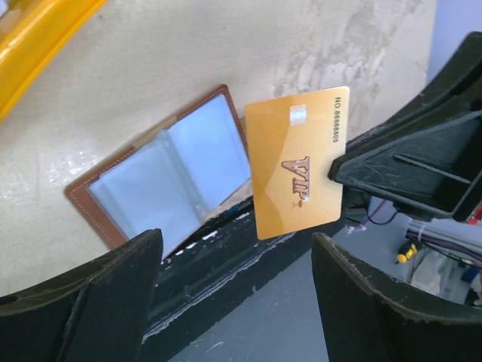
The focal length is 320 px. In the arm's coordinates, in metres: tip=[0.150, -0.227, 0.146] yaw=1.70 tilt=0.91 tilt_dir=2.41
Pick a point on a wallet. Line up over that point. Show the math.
Wallet: at (164, 181)
Going straight down, the gripper lands at: (114, 178)
Error right in the image ≈ 0.040 m
Error up in the image ≈ -0.010 m
Image right, in the arm's axes = (cos(yaw), sin(yaw)) = (cos(1.70), sin(1.70)) = (-0.129, 0.992)
Image up, in the arm's axes = (-sin(yaw), cos(yaw)) = (-0.992, -0.129)
Move = error right × image right + error up × image up = 0.040 × (-0.129, 0.992) + (-0.010) × (-0.992, -0.129) = (0.005, 0.041) m
Target = tip + move = (0.150, -0.227) + (0.005, 0.041) = (0.155, -0.186) m
Distance to move = √(0.005² + 0.041²) = 0.041 m
Lined up already (within 0.02 m)? 0.041 ≥ 0.02, so no
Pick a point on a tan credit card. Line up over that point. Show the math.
Tan credit card: at (295, 124)
Going straight down, the gripper lands at: (114, 178)
Error right in the image ≈ 0.039 m
Error up in the image ≈ 0.048 m
Image right, in the arm's axes = (cos(yaw), sin(yaw)) = (cos(1.70), sin(1.70)) = (-0.129, 0.992)
Image up, in the arm's axes = (-sin(yaw), cos(yaw)) = (-0.992, -0.129)
Move = error right × image right + error up × image up = 0.039 × (-0.129, 0.992) + 0.048 × (-0.992, -0.129) = (-0.053, 0.032) m
Target = tip + move = (0.150, -0.227) + (-0.053, 0.032) = (0.097, -0.195) m
Distance to move = √((-0.053)² + 0.032²) = 0.062 m
Lined up already (within 0.02 m)? 0.062 ≥ 0.02, so no
